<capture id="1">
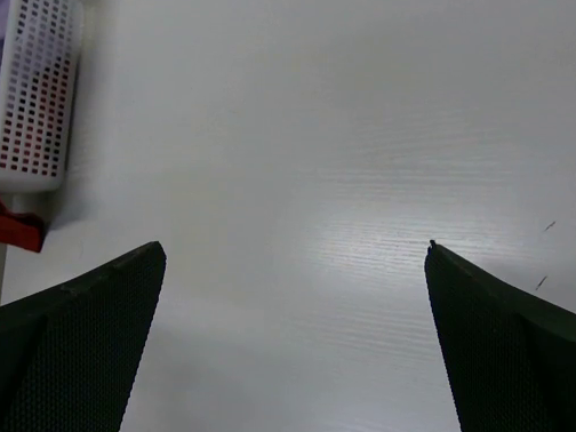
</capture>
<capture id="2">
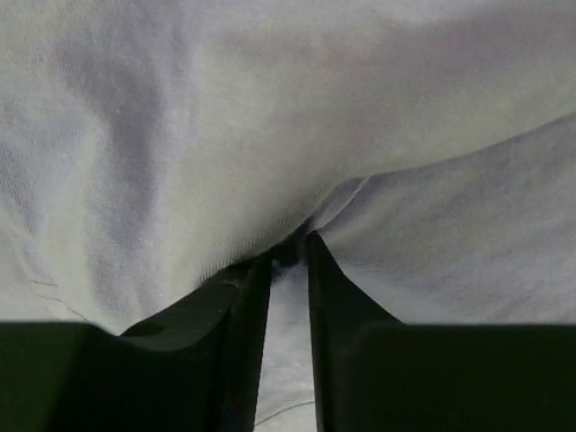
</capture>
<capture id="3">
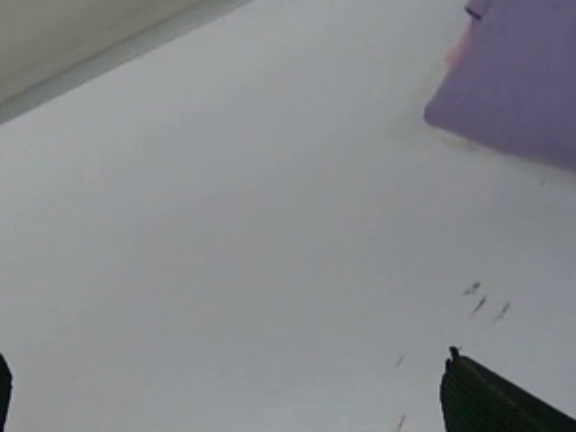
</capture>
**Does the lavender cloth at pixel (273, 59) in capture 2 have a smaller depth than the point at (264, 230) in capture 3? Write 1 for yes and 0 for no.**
1

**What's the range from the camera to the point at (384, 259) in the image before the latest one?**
148 millimetres

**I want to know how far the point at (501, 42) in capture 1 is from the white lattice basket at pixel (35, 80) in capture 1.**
544 millimetres

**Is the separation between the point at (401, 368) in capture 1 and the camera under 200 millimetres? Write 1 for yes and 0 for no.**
0

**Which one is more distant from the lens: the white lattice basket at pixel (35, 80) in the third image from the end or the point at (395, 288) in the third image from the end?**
the white lattice basket at pixel (35, 80) in the third image from the end

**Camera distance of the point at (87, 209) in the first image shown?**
592 millimetres

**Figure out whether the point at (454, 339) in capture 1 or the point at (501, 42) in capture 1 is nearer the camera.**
the point at (454, 339) in capture 1

